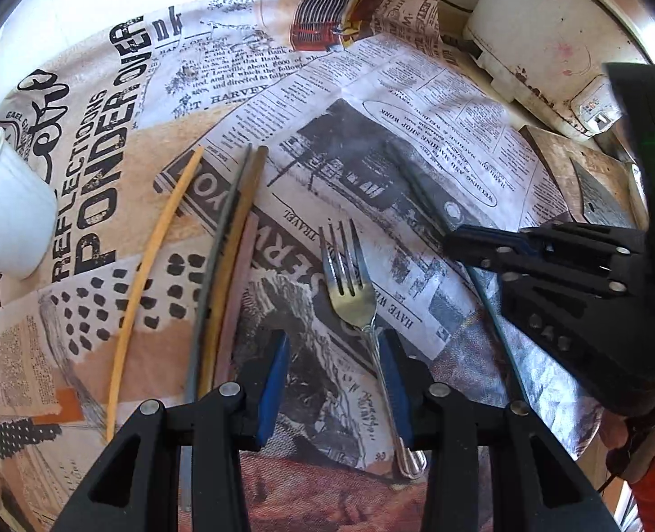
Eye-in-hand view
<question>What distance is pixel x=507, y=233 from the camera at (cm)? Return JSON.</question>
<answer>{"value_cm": 12.8}</answer>
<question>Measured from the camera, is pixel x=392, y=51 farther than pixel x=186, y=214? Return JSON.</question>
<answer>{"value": true}</answer>
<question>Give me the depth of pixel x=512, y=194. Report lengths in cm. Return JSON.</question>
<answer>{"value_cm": 19.5}</answer>
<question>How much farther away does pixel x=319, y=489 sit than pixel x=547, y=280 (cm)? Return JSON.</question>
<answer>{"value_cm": 3.2}</answer>
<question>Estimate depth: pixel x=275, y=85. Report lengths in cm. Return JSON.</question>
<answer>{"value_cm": 19.2}</answer>
